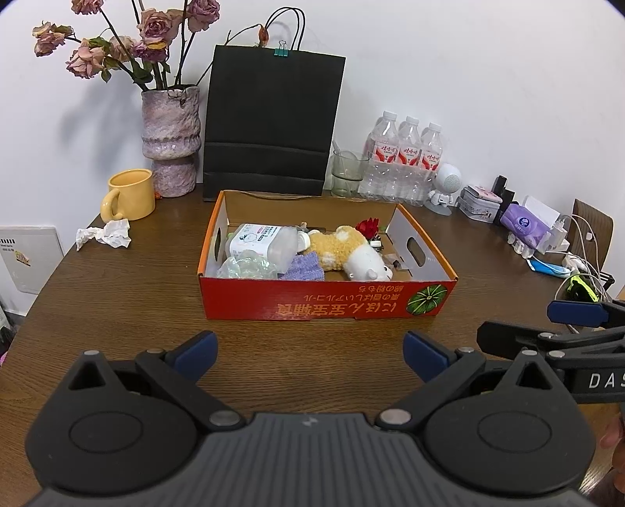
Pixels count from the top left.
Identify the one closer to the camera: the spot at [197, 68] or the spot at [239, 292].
The spot at [239, 292].

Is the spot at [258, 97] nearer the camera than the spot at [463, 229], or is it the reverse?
The spot at [258, 97].

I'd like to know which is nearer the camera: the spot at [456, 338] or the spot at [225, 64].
The spot at [456, 338].

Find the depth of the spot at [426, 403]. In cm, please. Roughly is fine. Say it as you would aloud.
Six centimetres.

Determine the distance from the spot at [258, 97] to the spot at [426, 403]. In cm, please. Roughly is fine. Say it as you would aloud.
Fifty-seven centimetres.

